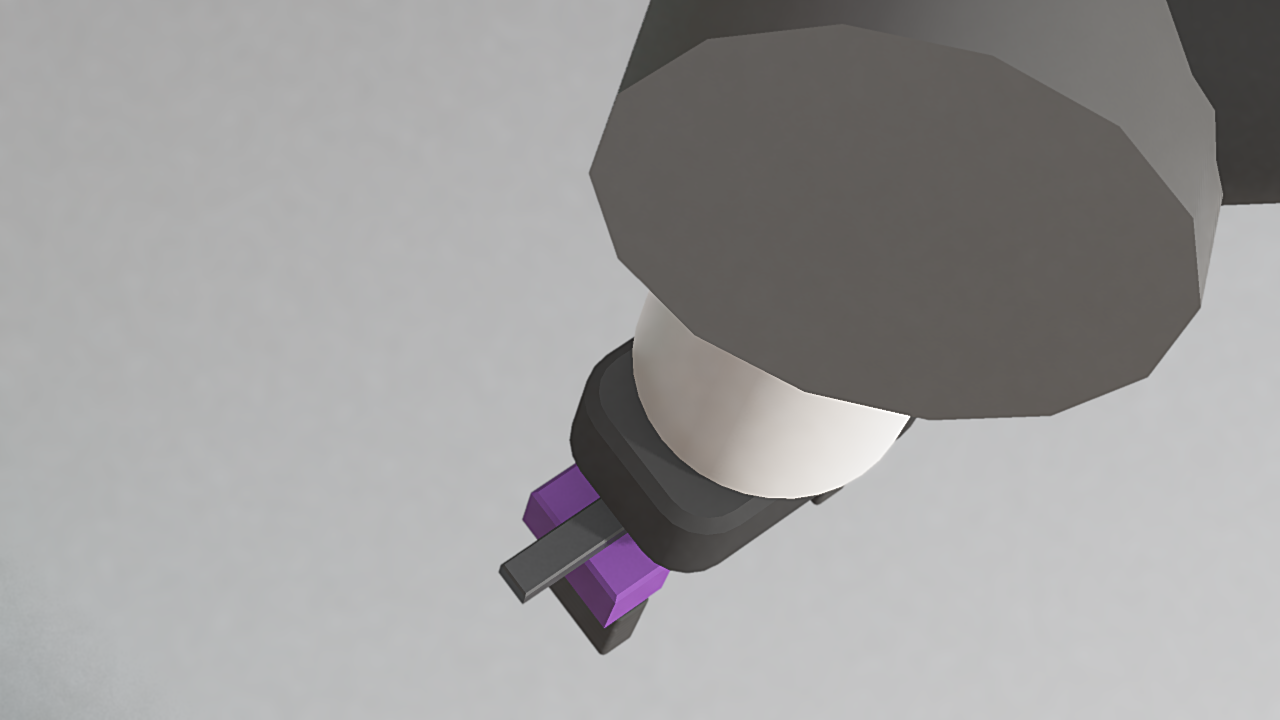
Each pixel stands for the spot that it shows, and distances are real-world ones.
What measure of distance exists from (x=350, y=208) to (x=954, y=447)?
19.00 inches

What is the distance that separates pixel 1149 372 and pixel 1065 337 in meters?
0.013

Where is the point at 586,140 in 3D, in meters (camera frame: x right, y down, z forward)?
(-0.040, -0.165, 2.122)

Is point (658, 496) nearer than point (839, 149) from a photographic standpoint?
No

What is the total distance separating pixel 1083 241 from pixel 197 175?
1.770m

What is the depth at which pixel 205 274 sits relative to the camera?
2.053 m

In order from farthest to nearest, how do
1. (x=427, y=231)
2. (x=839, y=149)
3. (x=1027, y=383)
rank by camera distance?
(x=427, y=231), (x=1027, y=383), (x=839, y=149)

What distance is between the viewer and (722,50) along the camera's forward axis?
36.9 centimetres

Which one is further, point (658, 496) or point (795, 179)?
point (658, 496)

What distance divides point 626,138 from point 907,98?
0.043 meters

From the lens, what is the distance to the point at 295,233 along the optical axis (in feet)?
6.802

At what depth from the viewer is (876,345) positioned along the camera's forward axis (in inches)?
16.31

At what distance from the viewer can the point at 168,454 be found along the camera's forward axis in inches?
77.38

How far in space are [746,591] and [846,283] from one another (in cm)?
150.9

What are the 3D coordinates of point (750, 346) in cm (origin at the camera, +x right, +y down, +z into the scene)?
(1.7, -0.2, 42.3)

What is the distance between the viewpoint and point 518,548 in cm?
192.2

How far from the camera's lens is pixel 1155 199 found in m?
0.370

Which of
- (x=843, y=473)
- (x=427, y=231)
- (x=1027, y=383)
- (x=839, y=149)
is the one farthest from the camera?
(x=427, y=231)

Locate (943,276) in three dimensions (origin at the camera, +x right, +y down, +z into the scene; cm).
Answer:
(4.3, -1.2, 39.6)

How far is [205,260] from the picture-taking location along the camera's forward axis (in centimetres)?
206.0

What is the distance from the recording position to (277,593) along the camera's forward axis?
6.243 feet

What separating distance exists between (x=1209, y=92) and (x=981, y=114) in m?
0.036
